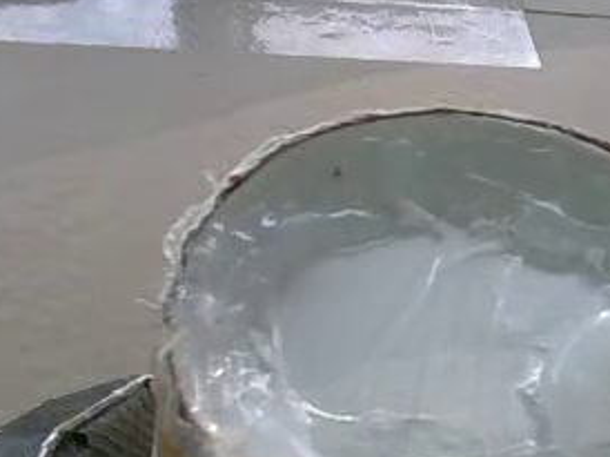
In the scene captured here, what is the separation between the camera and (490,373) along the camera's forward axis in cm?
7.2

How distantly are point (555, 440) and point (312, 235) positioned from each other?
2.8 cm

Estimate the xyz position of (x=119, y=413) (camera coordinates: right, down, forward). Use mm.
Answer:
(-18, 18, 86)

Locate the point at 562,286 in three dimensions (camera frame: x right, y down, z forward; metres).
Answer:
(0.023, 0.005, 0.077)

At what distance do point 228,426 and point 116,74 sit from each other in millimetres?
166

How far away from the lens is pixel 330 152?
3.36 inches

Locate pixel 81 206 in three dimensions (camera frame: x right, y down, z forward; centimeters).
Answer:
(-4.5, -0.4, 18.2)

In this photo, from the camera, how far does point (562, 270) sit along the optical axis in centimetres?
7.8

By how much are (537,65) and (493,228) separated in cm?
15.5

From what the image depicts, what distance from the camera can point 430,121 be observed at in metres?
0.088

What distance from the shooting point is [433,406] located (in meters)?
0.070

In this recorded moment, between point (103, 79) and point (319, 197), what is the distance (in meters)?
0.148

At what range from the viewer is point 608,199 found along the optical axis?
82mm

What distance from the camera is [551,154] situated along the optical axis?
86 millimetres

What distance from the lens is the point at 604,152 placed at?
0.086 meters

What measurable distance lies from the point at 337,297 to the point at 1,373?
0.301 ft

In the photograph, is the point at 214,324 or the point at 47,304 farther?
the point at 47,304

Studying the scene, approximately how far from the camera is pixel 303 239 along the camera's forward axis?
79mm

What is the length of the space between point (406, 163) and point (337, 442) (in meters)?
0.030
